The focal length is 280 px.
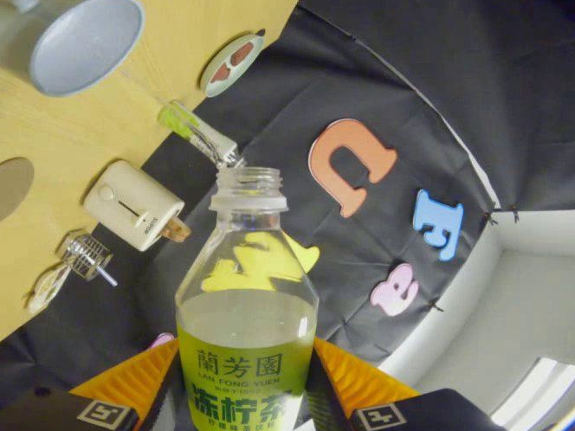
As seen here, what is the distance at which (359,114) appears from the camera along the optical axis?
86.8 cm

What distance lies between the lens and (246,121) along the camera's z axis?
0.777 meters

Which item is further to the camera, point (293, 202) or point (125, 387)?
point (293, 202)

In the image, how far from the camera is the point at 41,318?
63.3 centimetres

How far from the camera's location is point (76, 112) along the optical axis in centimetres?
29.1

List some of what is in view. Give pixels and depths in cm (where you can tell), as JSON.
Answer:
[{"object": "clear tube", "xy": [198, 131]}, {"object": "oval dish", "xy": [232, 65], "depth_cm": 61.0}, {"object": "black cloth wall", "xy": [424, 58], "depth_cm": 70.3}, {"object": "small wire whisk", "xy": [74, 265]}, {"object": "cream rectangular box", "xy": [132, 206], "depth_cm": 45.7}]

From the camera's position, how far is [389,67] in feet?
2.772

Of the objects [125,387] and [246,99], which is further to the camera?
[246,99]

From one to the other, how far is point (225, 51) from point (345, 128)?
1.602 ft

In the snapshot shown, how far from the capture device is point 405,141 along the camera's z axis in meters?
0.941

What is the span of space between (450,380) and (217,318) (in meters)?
1.990

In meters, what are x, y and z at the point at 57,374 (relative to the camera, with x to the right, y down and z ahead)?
(-0.844, 0.693, 0.595)

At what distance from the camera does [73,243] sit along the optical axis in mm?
501

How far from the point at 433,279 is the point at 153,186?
121.7cm

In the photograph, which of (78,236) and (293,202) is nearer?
(78,236)

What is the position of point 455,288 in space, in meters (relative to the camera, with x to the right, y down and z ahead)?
(0.939, 0.434, 1.271)

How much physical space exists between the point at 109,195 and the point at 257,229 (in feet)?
1.514

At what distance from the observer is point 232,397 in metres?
0.087
